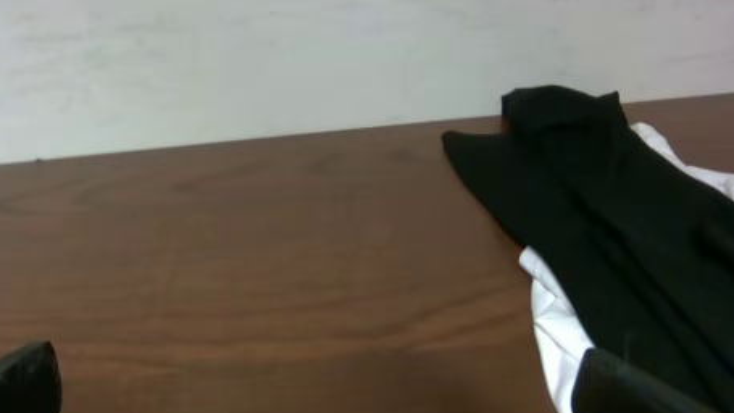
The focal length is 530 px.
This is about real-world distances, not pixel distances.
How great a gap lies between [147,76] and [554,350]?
1.575ft

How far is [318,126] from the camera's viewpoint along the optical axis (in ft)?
1.987

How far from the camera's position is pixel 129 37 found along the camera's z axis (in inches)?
20.91

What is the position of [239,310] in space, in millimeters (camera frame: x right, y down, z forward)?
(-89, 72, 359)

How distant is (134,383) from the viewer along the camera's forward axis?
0.306m

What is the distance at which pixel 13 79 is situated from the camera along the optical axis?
1.762ft

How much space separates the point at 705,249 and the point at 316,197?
0.965 feet

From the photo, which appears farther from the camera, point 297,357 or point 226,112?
point 226,112

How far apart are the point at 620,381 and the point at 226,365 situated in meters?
0.272

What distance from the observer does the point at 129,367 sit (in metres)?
0.317

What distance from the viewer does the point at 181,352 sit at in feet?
1.071

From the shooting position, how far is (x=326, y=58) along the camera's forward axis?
567 mm

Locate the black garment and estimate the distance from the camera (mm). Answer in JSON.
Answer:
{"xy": [628, 239], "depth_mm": 357}

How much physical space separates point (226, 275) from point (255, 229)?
6.3 centimetres

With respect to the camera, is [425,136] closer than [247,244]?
No

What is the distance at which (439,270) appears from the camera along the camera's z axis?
15.33 inches

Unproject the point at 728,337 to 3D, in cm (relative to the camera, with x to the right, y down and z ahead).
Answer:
(18.9, 6.9, 29.5)

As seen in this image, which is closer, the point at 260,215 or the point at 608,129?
the point at 260,215
